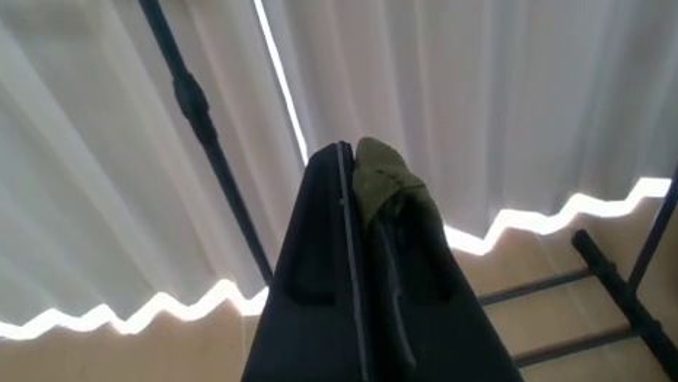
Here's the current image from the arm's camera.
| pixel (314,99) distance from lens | 90.3 cm |
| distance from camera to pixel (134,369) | 119.4 cm |
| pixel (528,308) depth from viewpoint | 116.7 cm |
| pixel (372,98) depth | 93.3 cm |
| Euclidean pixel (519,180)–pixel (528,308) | 30.9 cm |
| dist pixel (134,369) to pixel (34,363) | 30.4 cm |
